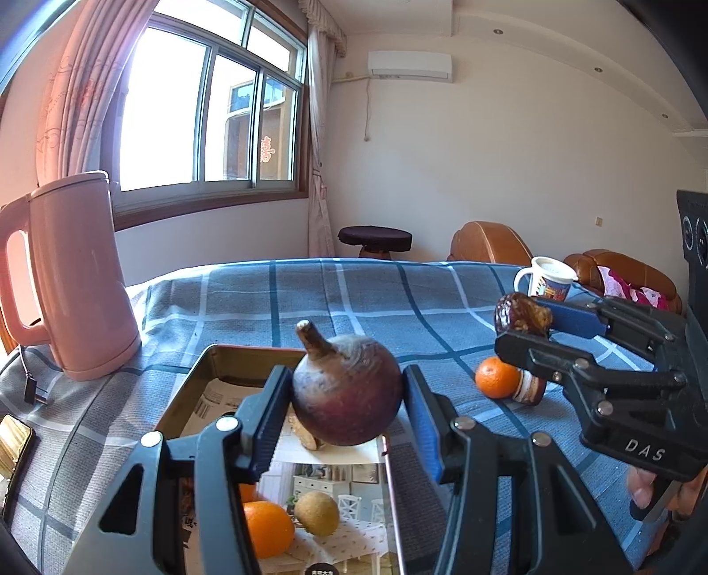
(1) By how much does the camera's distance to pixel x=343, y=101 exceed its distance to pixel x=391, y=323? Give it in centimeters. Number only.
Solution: 171.5
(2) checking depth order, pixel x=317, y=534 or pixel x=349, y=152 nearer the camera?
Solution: pixel x=317, y=534
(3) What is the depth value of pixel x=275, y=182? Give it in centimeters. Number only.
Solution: 187.4
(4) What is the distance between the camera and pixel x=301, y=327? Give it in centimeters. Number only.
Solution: 9.8
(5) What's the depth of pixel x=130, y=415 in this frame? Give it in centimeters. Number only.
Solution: 17.5
